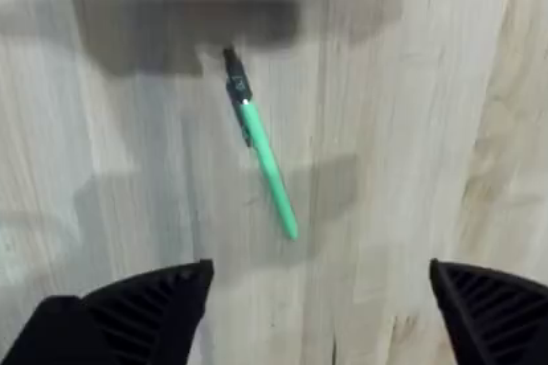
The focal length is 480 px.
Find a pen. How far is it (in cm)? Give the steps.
Pixel: (265, 165)
Opposite edges: (224, 48), (291, 238)
Size in the image = sqrt((291 - 224)**2 + (238 - 48)**2) = 201 px
Physical size ~ 14.2 cm
Depth = focal length * physical size / size in the image = 480 * 14.2 / 201 = 33.9 cm
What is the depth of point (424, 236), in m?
0.422
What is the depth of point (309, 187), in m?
0.364
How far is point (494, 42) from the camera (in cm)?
35.5
